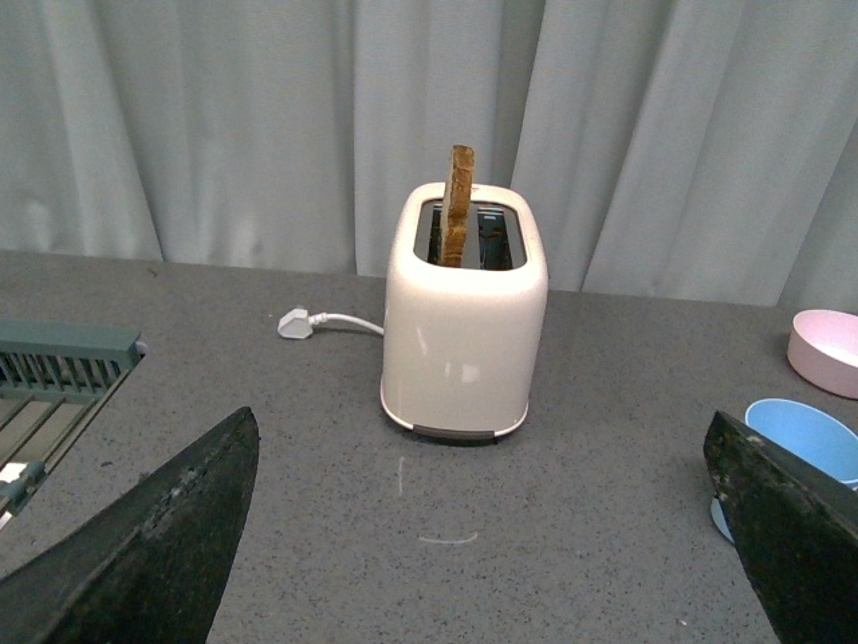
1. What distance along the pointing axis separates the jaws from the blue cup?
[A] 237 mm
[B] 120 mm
[A]
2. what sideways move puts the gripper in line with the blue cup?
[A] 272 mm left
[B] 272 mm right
[B]
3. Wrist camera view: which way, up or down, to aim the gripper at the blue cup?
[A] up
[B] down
[B]
